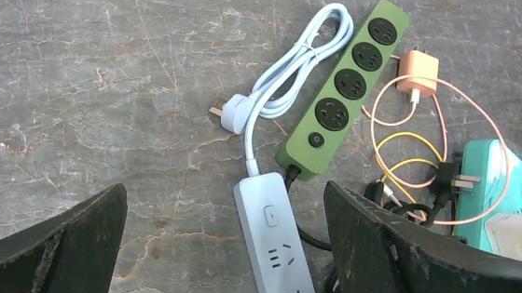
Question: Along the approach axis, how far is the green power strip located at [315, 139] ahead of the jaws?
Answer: 6.0 inches

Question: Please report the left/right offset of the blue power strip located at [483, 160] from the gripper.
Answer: right by 11.0 inches

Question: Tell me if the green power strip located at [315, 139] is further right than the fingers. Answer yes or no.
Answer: yes

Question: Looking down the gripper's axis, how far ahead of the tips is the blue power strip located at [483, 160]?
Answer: 6.3 inches

